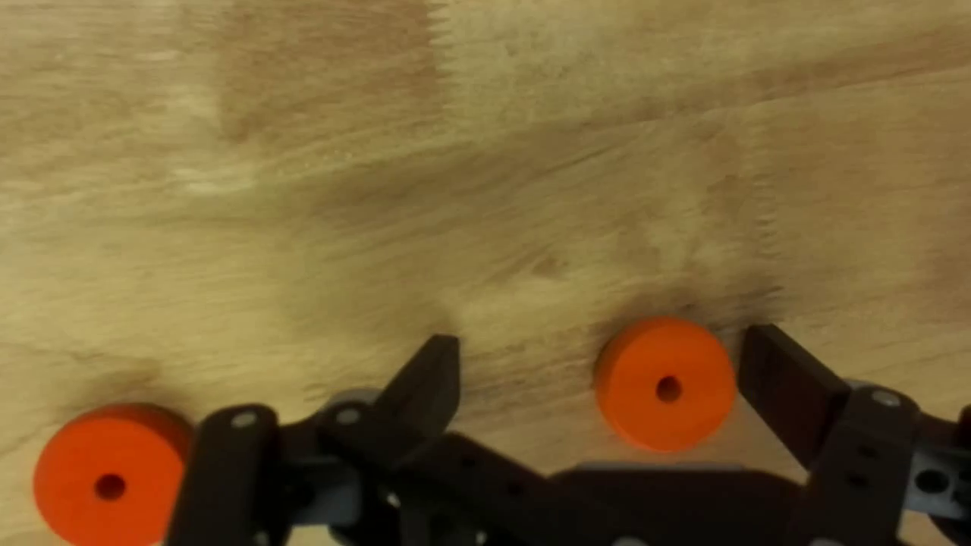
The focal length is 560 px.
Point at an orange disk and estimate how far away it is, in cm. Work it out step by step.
Location: (665, 374)
Edges: (611, 424), (719, 343)
Apparent size = √((719 − 611)² + (424 − 343)²) = 135 px
Actual size ≈ 3.6 cm
Depth = focal length × actual size / apparent size = 560 × 3.6 / 135 = 14.9 cm
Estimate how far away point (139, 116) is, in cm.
13.4
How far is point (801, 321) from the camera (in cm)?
16.1
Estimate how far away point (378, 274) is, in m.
0.14
